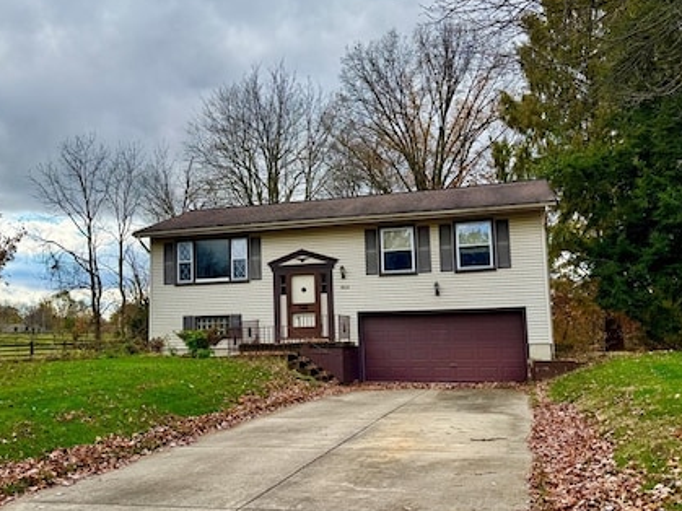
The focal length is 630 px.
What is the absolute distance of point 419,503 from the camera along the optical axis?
5.49 metres

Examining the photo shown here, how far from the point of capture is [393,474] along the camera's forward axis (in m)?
6.57

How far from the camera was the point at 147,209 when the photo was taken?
28.3m

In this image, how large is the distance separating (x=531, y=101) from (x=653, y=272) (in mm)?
8334

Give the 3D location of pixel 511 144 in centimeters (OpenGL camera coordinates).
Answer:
(671, 442, -2581)

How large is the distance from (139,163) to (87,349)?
9820mm

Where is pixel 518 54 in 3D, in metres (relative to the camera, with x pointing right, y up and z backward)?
(1.65, 1.89, -6.13)

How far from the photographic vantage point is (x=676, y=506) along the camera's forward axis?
479cm

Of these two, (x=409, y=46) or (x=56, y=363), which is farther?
(x=409, y=46)

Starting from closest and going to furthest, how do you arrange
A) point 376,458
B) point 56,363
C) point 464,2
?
point 464,2
point 376,458
point 56,363

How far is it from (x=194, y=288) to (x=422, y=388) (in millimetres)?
7800

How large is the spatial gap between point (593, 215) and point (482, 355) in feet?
20.0

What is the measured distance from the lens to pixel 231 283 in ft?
63.6

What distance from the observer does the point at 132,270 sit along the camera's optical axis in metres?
27.5

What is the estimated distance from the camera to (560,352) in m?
21.0

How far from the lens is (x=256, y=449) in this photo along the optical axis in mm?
8037

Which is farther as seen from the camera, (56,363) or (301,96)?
(301,96)

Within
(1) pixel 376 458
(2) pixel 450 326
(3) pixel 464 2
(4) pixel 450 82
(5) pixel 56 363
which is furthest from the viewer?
(4) pixel 450 82

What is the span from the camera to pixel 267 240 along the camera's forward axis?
19.3 m

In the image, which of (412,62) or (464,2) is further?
(412,62)

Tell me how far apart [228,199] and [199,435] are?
20865mm

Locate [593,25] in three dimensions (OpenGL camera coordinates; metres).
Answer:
(2.33, 2.15, -6.16)

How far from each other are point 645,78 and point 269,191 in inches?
924
